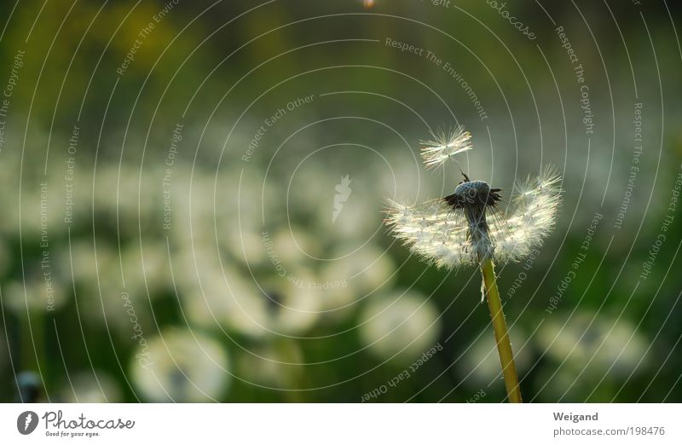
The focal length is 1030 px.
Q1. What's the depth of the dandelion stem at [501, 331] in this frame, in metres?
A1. Approximately 0.27 m.

